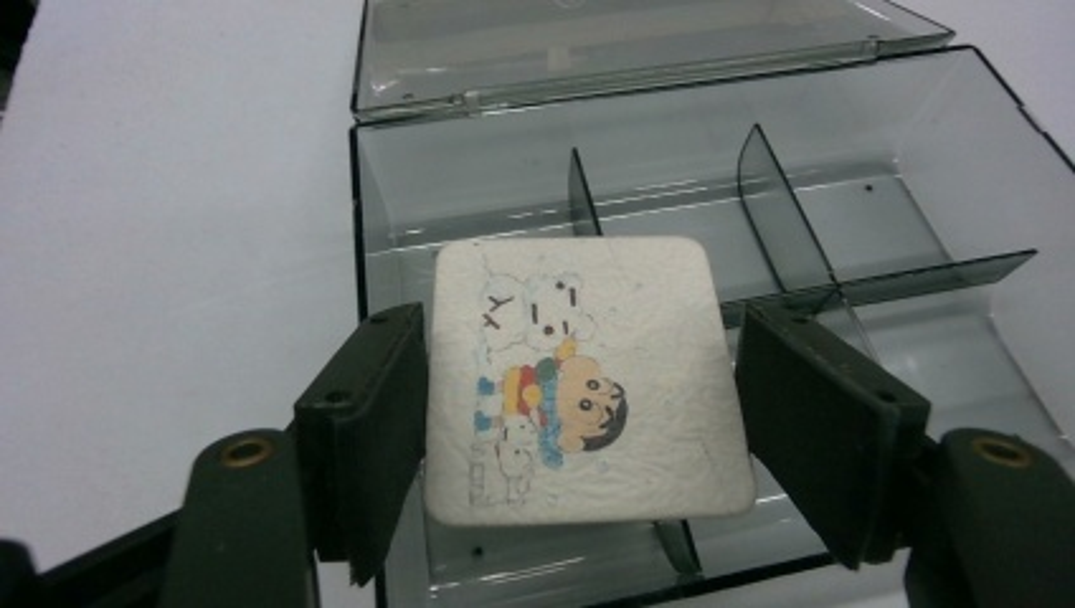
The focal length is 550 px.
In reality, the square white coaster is 5.1 cm wide.
